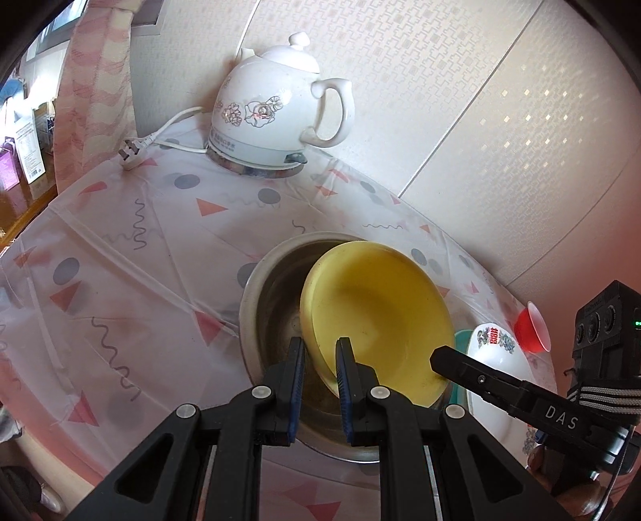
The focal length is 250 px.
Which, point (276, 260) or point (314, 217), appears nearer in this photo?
point (276, 260)

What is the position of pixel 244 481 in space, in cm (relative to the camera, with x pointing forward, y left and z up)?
(4.1, 1.7, -4.7)

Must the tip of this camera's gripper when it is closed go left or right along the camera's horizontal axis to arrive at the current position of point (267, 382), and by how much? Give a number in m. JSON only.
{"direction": "left", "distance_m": 0.019}

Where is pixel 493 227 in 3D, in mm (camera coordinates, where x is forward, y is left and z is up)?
(411, -367, 108)

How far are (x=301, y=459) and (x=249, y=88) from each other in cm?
34.6

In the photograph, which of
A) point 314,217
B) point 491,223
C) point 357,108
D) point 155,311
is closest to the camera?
point 155,311

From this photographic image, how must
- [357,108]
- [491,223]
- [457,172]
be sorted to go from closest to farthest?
[357,108] → [457,172] → [491,223]

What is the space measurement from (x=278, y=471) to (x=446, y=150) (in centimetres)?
47.8

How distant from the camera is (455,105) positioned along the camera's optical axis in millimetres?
274

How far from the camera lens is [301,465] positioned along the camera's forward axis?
13.4 centimetres

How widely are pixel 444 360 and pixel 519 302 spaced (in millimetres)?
515

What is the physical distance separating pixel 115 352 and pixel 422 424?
0.597 feet

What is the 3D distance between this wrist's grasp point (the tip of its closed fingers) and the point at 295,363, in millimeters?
38

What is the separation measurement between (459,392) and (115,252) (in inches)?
12.97

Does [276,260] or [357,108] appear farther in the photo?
[357,108]

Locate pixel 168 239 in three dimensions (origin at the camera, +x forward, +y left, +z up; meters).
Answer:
(0.187, 0.133, 0.035)

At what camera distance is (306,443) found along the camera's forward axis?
0.102m

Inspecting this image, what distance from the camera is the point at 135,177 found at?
20.6cm

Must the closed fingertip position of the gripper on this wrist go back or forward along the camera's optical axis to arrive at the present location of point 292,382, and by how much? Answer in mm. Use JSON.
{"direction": "back", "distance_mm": 48}

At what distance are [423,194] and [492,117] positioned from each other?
0.683 feet

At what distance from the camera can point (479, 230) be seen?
0.426 m

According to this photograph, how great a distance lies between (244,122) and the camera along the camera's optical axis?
0.227 meters

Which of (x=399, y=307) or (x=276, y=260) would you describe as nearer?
(x=276, y=260)

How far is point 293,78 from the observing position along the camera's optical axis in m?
0.203

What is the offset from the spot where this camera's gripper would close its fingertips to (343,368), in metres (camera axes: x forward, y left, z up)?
(-0.039, -0.010, -0.001)

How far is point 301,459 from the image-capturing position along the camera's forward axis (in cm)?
13.7

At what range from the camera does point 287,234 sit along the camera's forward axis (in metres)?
0.250
